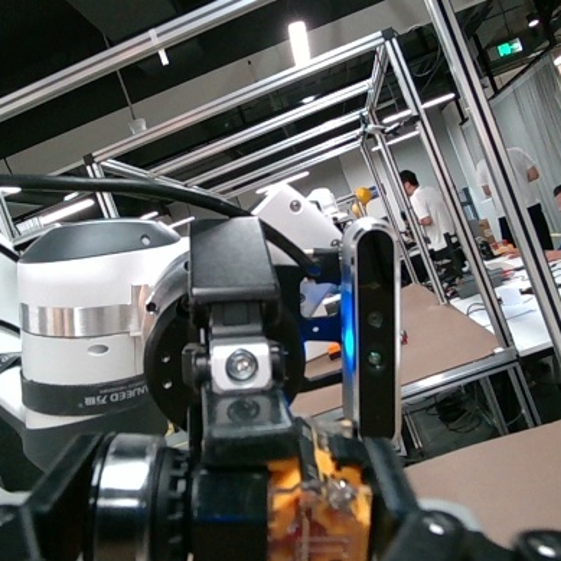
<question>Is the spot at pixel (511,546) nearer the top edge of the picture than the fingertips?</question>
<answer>no</answer>
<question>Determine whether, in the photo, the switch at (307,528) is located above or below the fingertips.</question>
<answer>below</answer>
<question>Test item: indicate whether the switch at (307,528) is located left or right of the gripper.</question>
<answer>right</answer>
